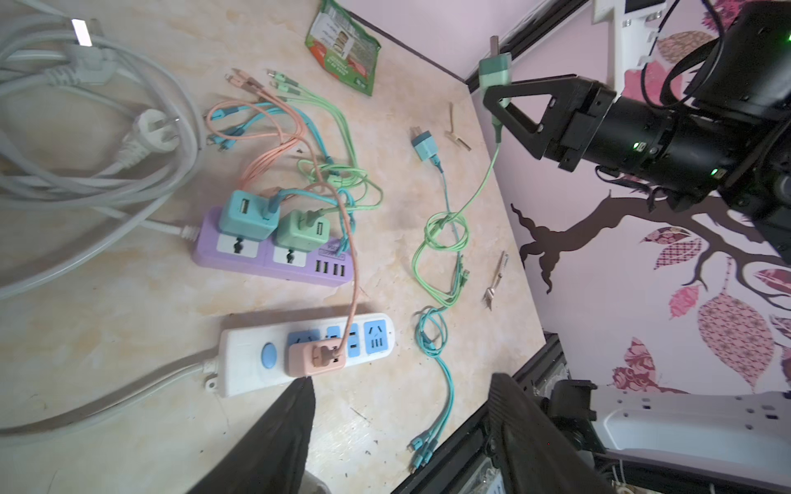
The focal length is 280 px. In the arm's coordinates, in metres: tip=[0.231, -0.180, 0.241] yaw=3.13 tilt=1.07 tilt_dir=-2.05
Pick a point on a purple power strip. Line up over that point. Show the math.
Purple power strip: at (221, 251)
Where the gripper would land: (244, 382)
Gap right in the picture ≈ -0.041 m
Gap up in the picture ≈ 0.102 m
Picture right, in the arm's axes = (cos(yaw), sin(yaw)) = (cos(3.13), sin(3.13)) = (-1.000, 0.012)
Picture up, in the arm's axes = (-sin(yaw), cos(yaw)) = (-0.012, -1.000)
Move = gap right * picture right + gap up * picture up = -0.041 * (-1.000, 0.012) + 0.102 * (-0.012, -1.000) = (0.040, -0.102) m
Goal = tip + move = (0.231, -0.180) + (0.040, -0.102) = (0.271, -0.282) m
Length of the move = sqrt(0.040^2 + (-0.102)^2) = 0.110 m
Lined up before moving (within 0.02 m)? 0.110 >= 0.02, so no
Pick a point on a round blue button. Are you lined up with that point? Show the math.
Round blue button: at (270, 352)
Where the gripper would land: (244, 382)
Gap right in the picture ≈ 0.017 m
Gap up in the picture ≈ 0.023 m
Picture right, in the arm's axes = (cos(yaw), sin(yaw)) = (cos(3.13), sin(3.13)) = (-1.000, 0.012)
Picture up, in the arm's axes = (-sin(yaw), cos(yaw)) = (-0.012, -1.000)
Move = gap right * picture right + gap up * picture up = 0.017 * (-1.000, 0.012) + 0.023 * (-0.012, -1.000) = (-0.017, -0.023) m
Goal = tip + move = (0.231, -0.180) + (-0.017, -0.023) = (0.214, -0.203) m
Length of the move = sqrt((-0.017)^2 + (-0.023)^2) = 0.029 m
Lined up (within 0.02 m)? 0.029 >= 0.02, so no
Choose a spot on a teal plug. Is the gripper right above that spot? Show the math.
Teal plug: at (248, 220)
Where the gripper would land: (244, 382)
Gap right in the picture ≈ -0.032 m
Gap up in the picture ≈ 0.116 m
Picture right, in the arm's axes = (cos(yaw), sin(yaw)) = (cos(3.13), sin(3.13)) = (-1.000, 0.012)
Picture up, in the arm's axes = (-sin(yaw), cos(yaw)) = (-0.012, -1.000)
Move = gap right * picture right + gap up * picture up = -0.032 * (-1.000, 0.012) + 0.116 * (-0.012, -1.000) = (0.031, -0.116) m
Goal = tip + move = (0.231, -0.180) + (0.031, -0.116) = (0.262, -0.296) m
Length of the move = sqrt(0.031^2 + (-0.116)^2) = 0.120 m
Lined up (within 0.02 m)? 0.120 >= 0.02, so no
